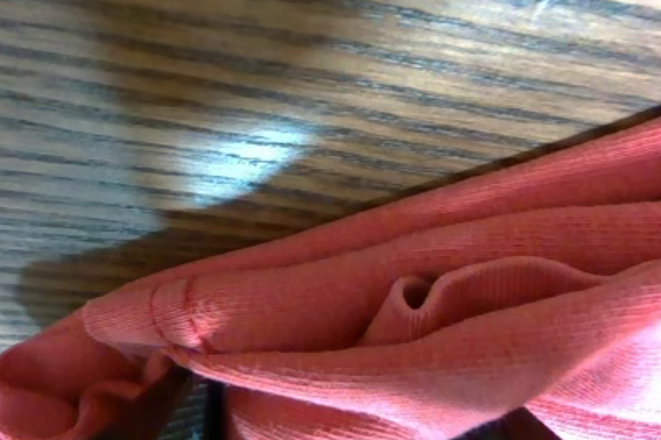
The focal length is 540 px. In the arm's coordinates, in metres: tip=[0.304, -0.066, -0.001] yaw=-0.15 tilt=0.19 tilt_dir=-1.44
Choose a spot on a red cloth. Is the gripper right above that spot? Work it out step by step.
Red cloth: pixel (610, 284)
Where the gripper would land: (326, 382)
Offset right in the picture ≈ 0.034 m
Offset up in the picture ≈ 0.037 m
Picture right, in the arm's axes = (cos(yaw), sin(yaw)) = (cos(-0.15), sin(-0.15)) = (0.989, -0.149)
Picture up, in the arm's axes = (-sin(yaw), cos(yaw)) = (0.149, 0.989)
Move = offset right · picture right + offset up · picture up = 0.034 · (0.989, -0.149) + 0.037 · (0.149, 0.989) = (0.039, 0.032) m
New position = tip + move = (0.304, -0.066) + (0.039, 0.032) = (0.343, -0.034) m
Length of the move = √(0.039² + 0.032²) = 0.050 m
Lined up (within 0.02 m)? 0.050 ≥ 0.02, so no
